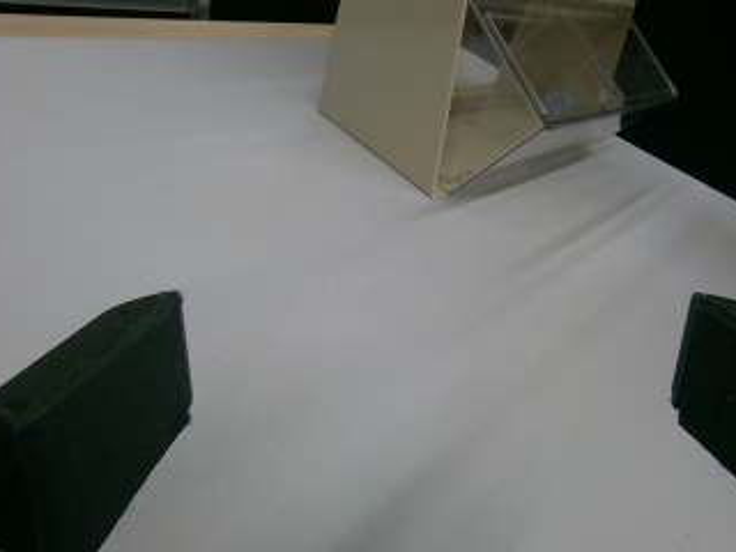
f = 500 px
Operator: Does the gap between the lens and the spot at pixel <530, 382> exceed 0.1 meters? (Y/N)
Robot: Y
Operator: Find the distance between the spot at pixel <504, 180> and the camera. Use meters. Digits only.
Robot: 0.393
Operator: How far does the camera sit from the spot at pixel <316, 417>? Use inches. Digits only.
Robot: 7.7
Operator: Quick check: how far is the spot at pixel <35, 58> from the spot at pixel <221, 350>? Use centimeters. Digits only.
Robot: 27.9
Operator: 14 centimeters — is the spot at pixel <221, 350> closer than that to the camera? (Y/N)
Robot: N
